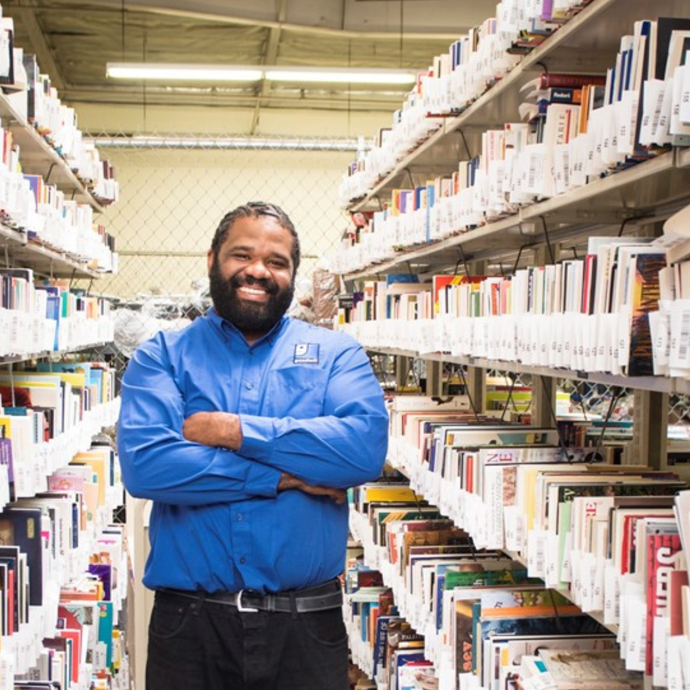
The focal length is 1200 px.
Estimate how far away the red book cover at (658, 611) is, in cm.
210.2
